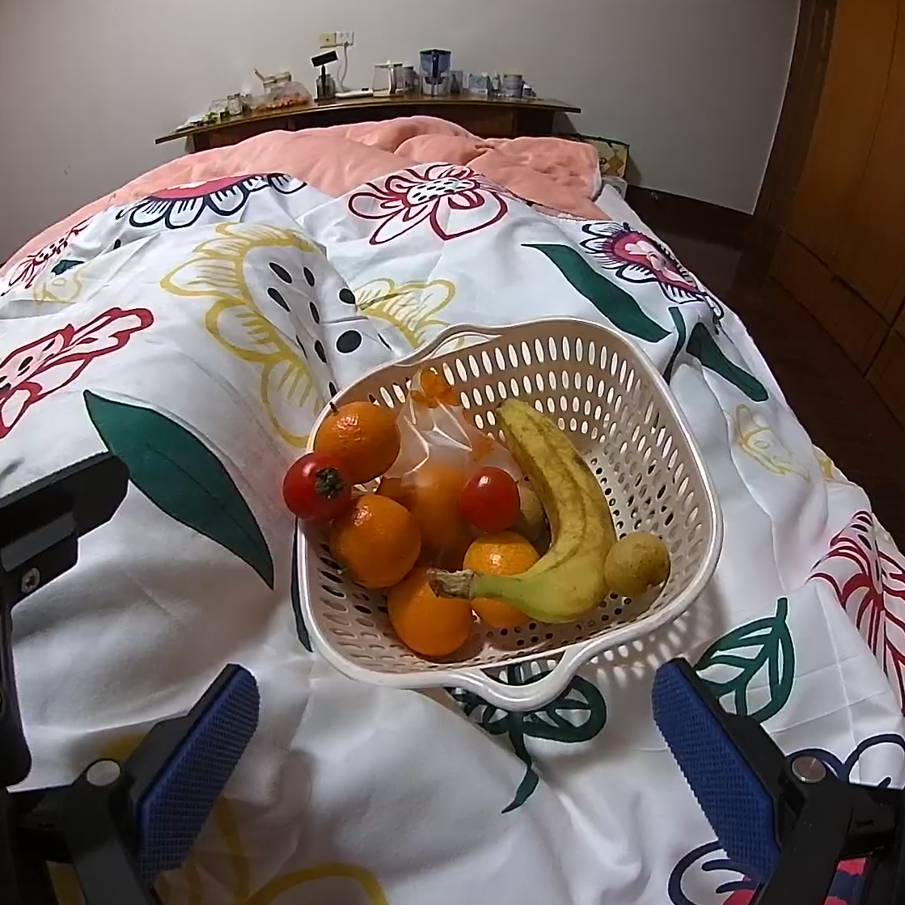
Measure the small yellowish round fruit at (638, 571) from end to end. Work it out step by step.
Real span ≈ 2.4 cm
Edge pixels: (624, 536), (647, 591)
Span in the image = √((647 − 624)² + (591 − 536)²) = 60 px
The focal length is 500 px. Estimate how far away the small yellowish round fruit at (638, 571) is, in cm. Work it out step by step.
Distance from the camera = focal length × real span / span in the image = 500 × 2.4 / 60 = 20.0 cm
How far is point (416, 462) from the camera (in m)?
0.231
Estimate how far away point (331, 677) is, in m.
0.158
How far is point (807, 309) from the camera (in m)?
1.555
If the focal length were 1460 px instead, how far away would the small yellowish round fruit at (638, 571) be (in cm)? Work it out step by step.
Distance from the camera = focal length × real span / span in the image = 1460 × 2.4 / 60 = 58.4 cm
